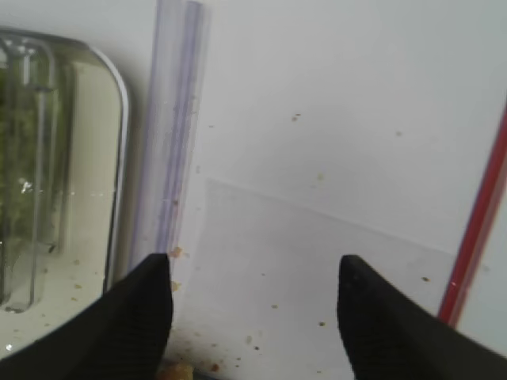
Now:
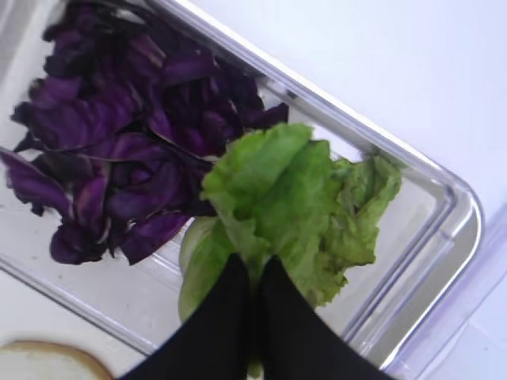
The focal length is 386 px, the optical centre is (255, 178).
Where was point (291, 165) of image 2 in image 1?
out of view
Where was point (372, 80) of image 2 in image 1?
out of view
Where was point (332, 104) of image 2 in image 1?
out of view
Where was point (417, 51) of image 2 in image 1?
out of view
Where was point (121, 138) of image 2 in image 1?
out of view
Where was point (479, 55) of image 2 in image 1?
out of view
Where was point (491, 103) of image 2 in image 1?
out of view
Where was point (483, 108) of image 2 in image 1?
out of view
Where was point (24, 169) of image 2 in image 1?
out of view
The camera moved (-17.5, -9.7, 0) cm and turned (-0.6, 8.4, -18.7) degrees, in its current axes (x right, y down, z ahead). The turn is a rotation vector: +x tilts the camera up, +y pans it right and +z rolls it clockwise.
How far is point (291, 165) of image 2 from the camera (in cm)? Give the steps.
In image 1: out of view, so can't triangulate
Estimated depth ≈ 11.2 cm
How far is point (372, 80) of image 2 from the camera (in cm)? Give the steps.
In image 1: out of view, so can't triangulate
Estimated depth ≈ 19.1 cm
